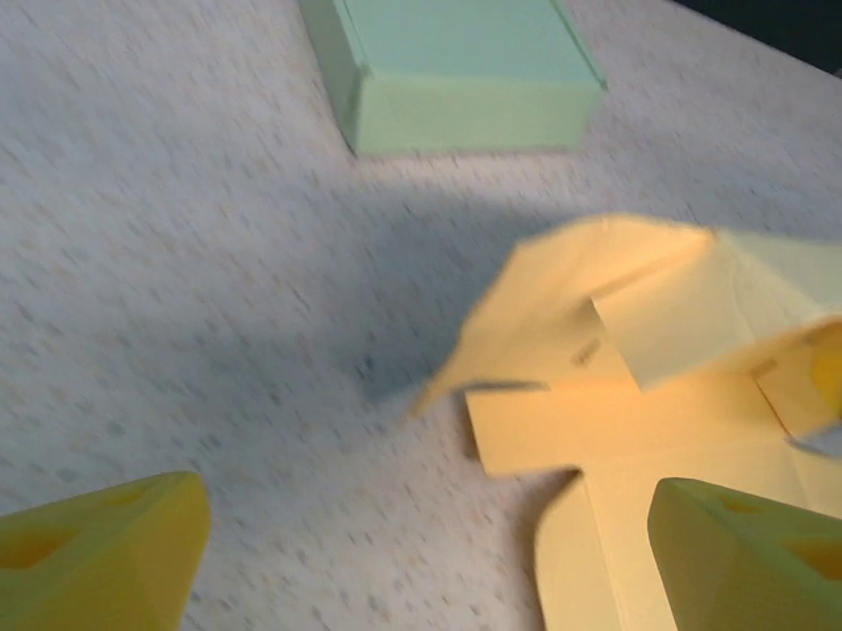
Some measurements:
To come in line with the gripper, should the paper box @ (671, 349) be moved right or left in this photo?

Left

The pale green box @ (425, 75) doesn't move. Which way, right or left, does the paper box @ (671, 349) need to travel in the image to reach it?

Left

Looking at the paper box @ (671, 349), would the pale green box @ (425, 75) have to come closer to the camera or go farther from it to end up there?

Closer

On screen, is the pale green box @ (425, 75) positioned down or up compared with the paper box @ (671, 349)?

Up

